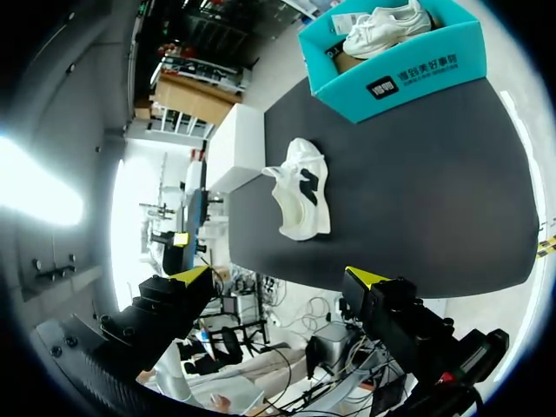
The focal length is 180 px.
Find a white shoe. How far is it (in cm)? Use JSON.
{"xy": [298, 193], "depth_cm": 42.9}
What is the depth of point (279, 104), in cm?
68.6
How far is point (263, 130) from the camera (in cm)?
75.1
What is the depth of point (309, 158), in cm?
46.5
